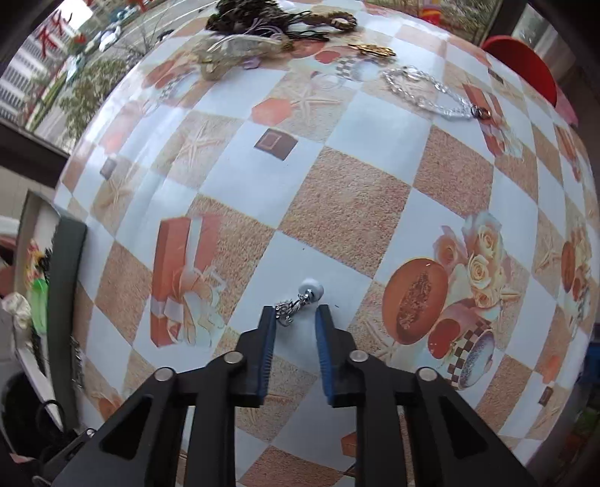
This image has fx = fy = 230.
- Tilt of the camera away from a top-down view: 11 deg
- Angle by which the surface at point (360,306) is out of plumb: 90 deg
